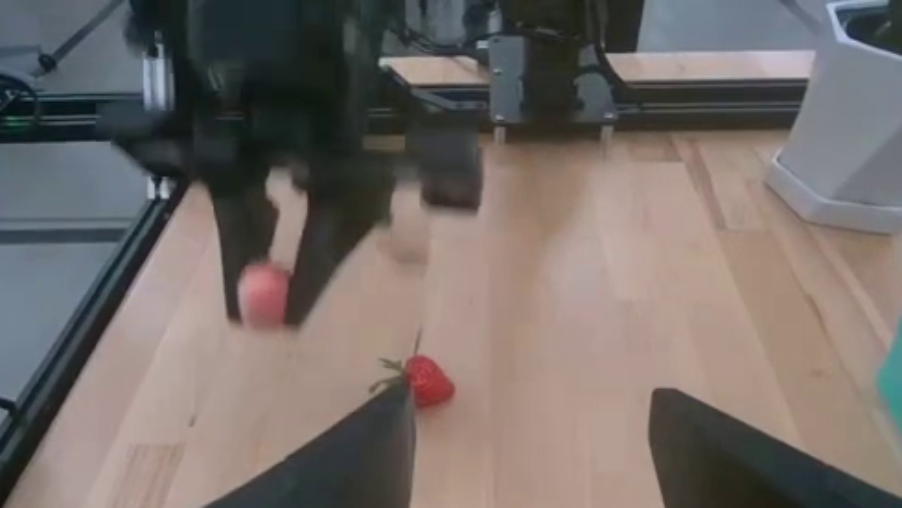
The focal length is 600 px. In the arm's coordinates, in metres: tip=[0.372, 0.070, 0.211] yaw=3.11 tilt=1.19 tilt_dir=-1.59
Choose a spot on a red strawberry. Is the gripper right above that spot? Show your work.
Red strawberry: pixel (427, 380)
Where the gripper would land: below the image
Gap right in the image ≈ -0.048 m
Gap up in the image ≈ 0.182 m
Image right, in the arm's axes = (cos(yaw), sin(yaw)) = (cos(3.11), sin(3.11)) = (-1.000, 0.032)
Image up, in the arm's axes = (-sin(yaw), cos(yaw)) = (-0.032, -1.000)
Move = gap right × image right + gap up × image up = -0.048 × (-1.000, 0.032) + 0.182 × (-0.032, -1.000) = (0.042, -0.184) m
New position = tip + move = (0.372, 0.070) + (0.042, -0.184) = (0.414, -0.114) m
Length of the move = √(0.042² + (-0.184)²) = 0.189 m
Lined up (within 0.02 m)? 0.189 ≥ 0.02, so no
